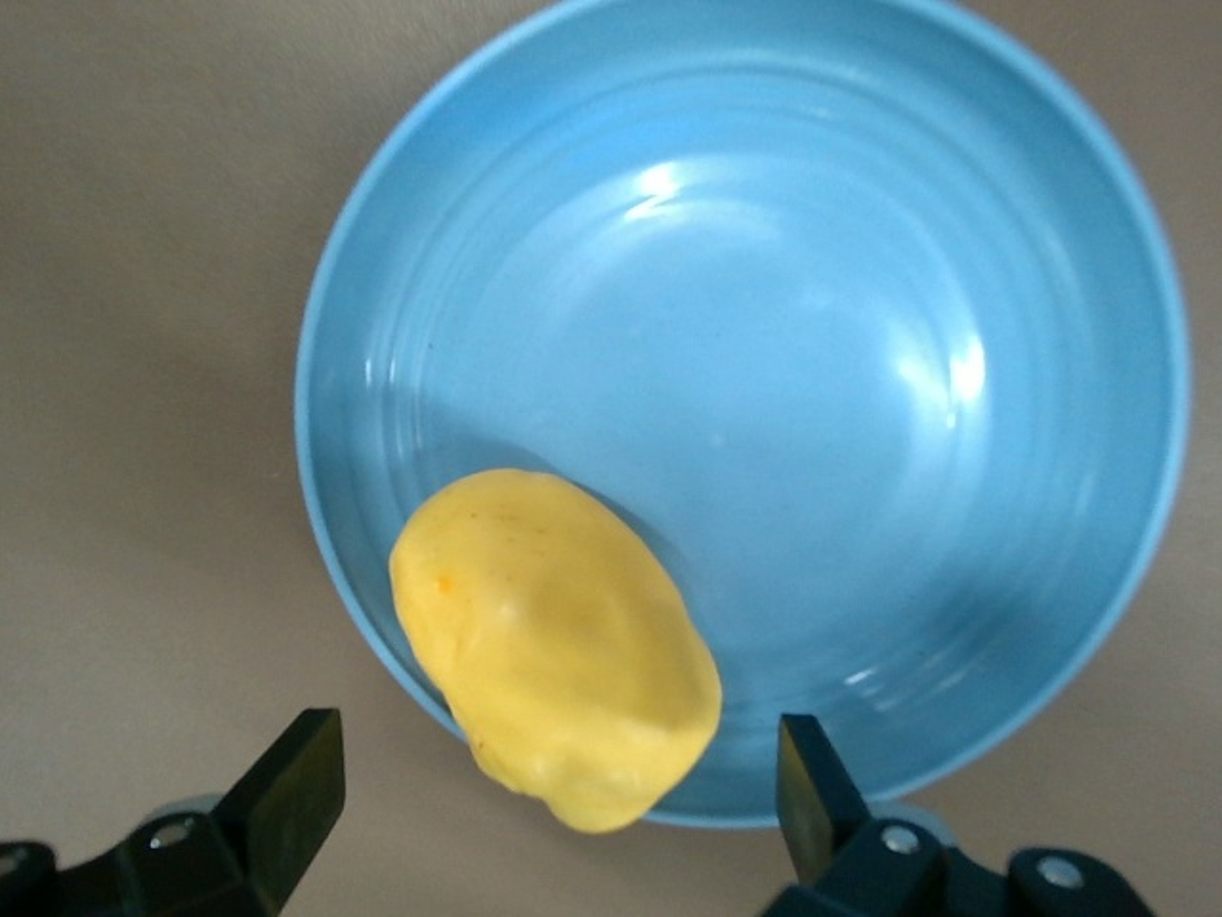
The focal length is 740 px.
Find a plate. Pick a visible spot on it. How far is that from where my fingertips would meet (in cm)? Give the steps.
Where the fingertips would meet: at (567, 730), depth ≈ 16.4 cm
Plate: at (799, 276), depth ≈ 17.8 cm
Ahead = object depth - fingertip depth = 17.8 - 16.4 = 1.4 cm
Right of the fingertips ≈ 5.5 cm
Down from the fingertips ≈ -10.4 cm
Distance = √(ahead² + right² + down²) = √(1.4² + 5.5² + (-10.4)²) = 11.8 cm
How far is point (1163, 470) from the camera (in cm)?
16.2
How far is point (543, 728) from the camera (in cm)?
15.6
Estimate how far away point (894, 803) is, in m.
0.216
